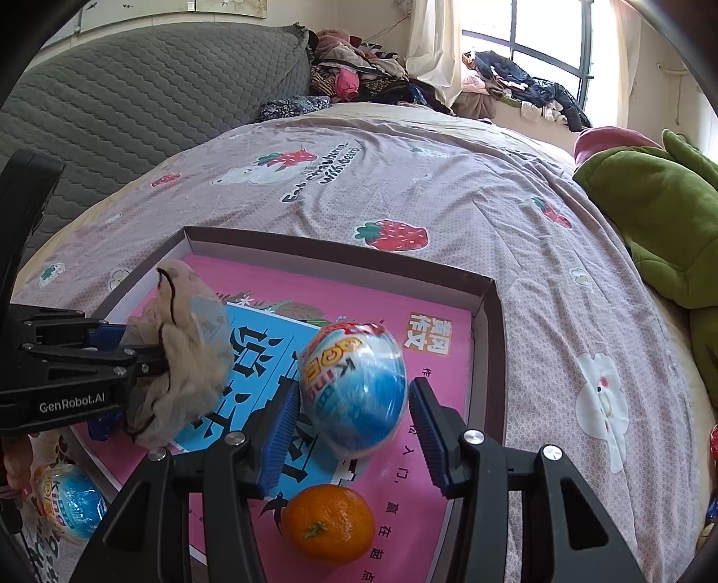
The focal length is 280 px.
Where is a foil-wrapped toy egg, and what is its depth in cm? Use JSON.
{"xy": [355, 390], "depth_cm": 9.7}
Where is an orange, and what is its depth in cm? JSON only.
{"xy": [330, 523], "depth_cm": 8.1}
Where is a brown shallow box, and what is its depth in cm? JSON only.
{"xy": [487, 323], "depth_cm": 17.3}
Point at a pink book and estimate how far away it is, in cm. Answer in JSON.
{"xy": [446, 381], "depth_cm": 15.8}
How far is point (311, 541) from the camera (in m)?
0.077
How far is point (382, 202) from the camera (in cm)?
31.7
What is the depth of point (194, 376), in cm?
11.7
